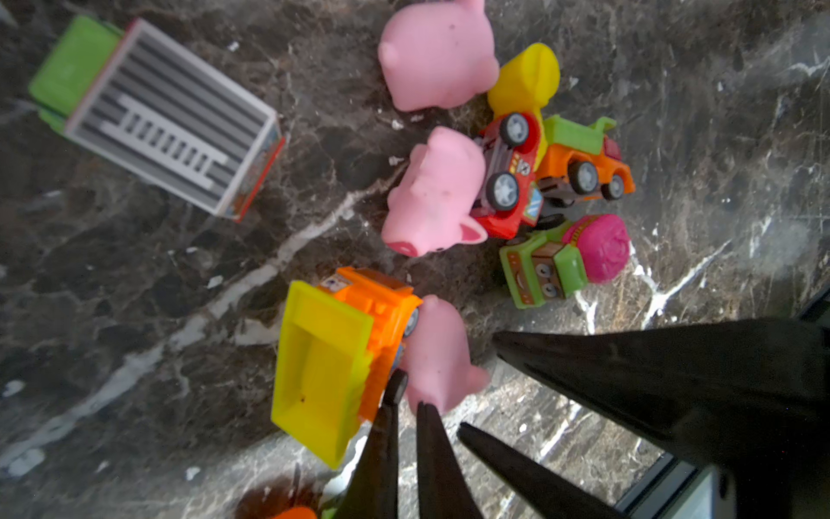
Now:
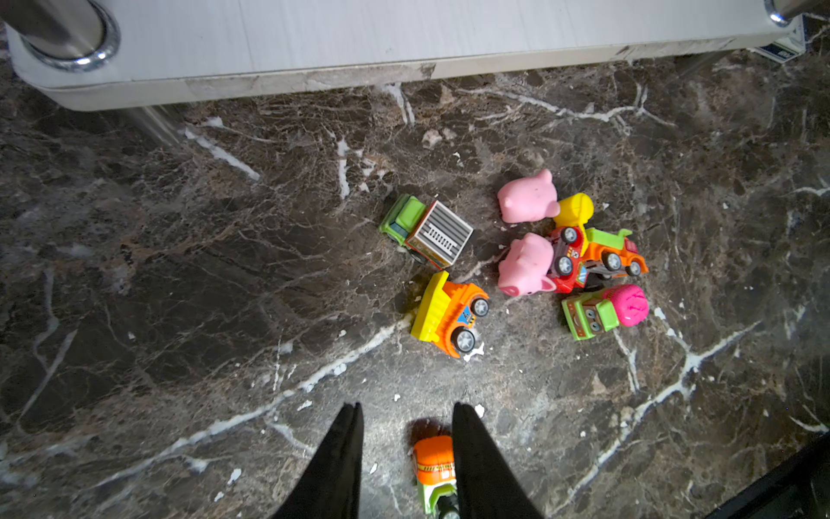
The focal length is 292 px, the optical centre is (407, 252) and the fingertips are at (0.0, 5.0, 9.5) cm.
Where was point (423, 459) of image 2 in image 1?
out of view
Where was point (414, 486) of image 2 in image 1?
out of view
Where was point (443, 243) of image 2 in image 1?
[186, 158]
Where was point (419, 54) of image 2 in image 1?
out of view
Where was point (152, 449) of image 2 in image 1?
out of view
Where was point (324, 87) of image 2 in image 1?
out of view
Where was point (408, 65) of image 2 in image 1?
out of view
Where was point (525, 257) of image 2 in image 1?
[426, 179]
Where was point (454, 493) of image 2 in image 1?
out of view
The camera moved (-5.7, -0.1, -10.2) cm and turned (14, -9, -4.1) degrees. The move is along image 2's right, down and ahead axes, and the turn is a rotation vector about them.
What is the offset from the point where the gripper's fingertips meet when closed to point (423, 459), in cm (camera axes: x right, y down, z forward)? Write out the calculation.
Match in image 1: out of view, so can't triangulate
Depth ~ 17.3 cm
Right of the camera ~ 0.9 cm
Down from the camera ~ 11.6 cm
Offset = (right, down, depth) - fingertips = (0.9, 11.6, 17.3) - (0.0, 5.0, 9.5) = (0.9, 6.6, 7.8) cm
If I closed now, would that point be between the fingertips? no
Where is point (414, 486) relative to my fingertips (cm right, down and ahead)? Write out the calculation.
Match in image 1: out of view, so can't triangulate
Depth ~ 18.9 cm
Right of the camera ~ 0.5 cm
Down from the camera ~ 14.2 cm
Offset = (right, down, depth) - fingertips = (0.5, 14.2, 18.9) - (0.0, 5.0, 9.5) = (0.5, 9.2, 9.4) cm
If I closed now, would that point be between the fingertips? no
